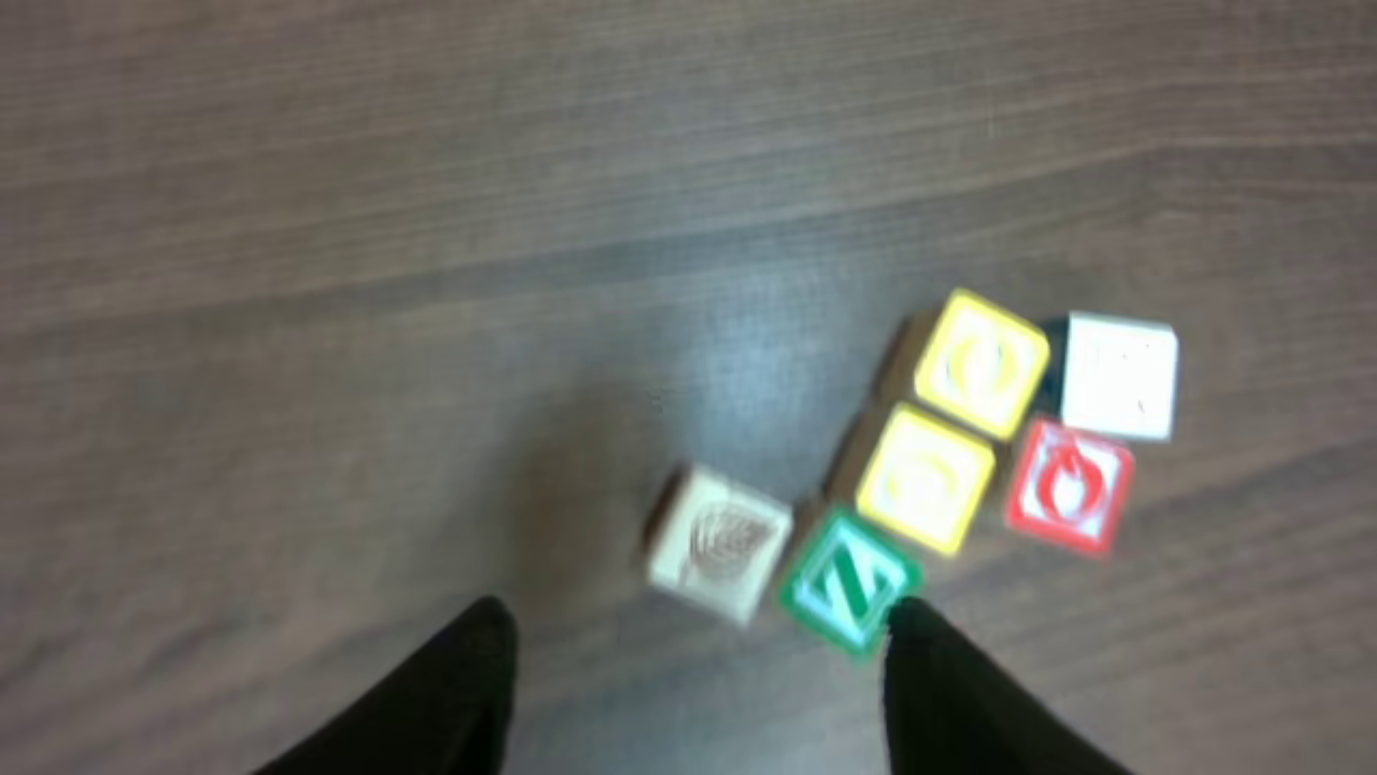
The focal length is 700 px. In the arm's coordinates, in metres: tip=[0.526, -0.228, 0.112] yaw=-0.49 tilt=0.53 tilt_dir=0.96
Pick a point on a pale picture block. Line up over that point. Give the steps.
Pale picture block: pixel (724, 528)
Spot straight below the gripper: (665, 546)
Gap right in the picture: about 0.015 m
Gap up in the picture: about 0.004 m
Picture right, in the arm's axes = (cos(yaw), sin(yaw)) = (cos(-0.49), sin(-0.49)) = (0.882, -0.471)
Picture up, in the arm's axes = (-sin(yaw), cos(yaw)) = (0.471, 0.882)
Move = gap right * picture right + gap up * picture up = 0.015 * (0.882, -0.471) + 0.004 * (0.471, 0.882) = (0.015, -0.004) m
New position = tip + move = (0.526, -0.228) + (0.015, -0.004) = (0.541, -0.232) m
Distance to move = sqrt(0.015^2 + (-0.004)^2) = 0.016 m
Lined up already (within 0.02 m)? 0.016 < 0.02, so yes
